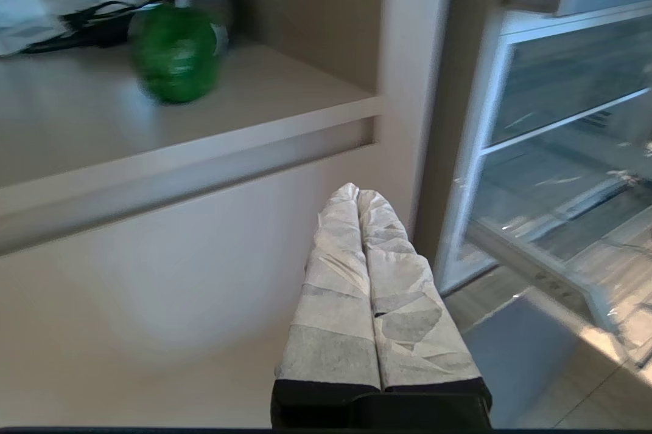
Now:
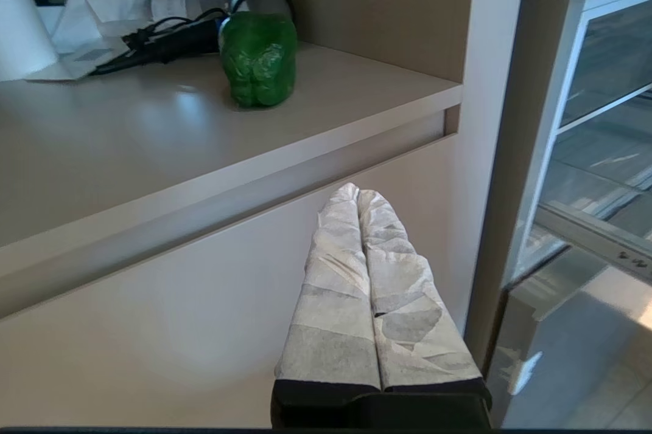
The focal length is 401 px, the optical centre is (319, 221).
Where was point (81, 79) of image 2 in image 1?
[11, 56]
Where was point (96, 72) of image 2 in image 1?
[28, 50]
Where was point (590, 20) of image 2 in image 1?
[514, 44]
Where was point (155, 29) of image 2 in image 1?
[96, 12]
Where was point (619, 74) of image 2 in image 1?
[555, 98]
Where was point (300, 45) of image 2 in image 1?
[239, 42]
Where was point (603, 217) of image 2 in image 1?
[534, 238]
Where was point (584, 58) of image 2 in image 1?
[517, 80]
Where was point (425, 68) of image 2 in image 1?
[348, 77]
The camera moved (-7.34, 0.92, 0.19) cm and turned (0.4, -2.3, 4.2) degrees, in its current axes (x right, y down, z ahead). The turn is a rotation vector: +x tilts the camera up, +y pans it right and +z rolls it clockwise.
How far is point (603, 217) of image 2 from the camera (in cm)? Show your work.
Same point in image 1: (534, 238)
Lens distortion: small
Corrected for the turn = (534, 238) rotated by (-0.4, 2.3, -4.2) degrees = (556, 224)
Shift in x = 556 - 603 = -47 px
Pixels from centre = 556 - 319 = 237 px
Depth = (focal length * move right - pixels from centre * move ahead) / shift = (401 * (-7.34) - 237 * 0.19) / (-47) = (-2943.34 - 45.03) / (-47) = -2988.37 / (-47) = 63.6 cm
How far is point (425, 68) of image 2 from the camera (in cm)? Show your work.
Same point in image 1: (348, 77)
Lens distortion: small
Corrected for the turn = (348, 77) rotated by (-0.4, 2.3, -4.2) degrees = (354, 77)
Shift in x = 354 - 425 = -71 px
Pixels from centre = 354 - 319 = 35 px
Depth = (focal length * move right - pixels from centre * move ahead) / shift = (401 * (-7.34) - 35 * 0.19) / (-71) = (-2943.34 - 6.65) / (-71) = -2949.99 / (-71) = 41.5 cm
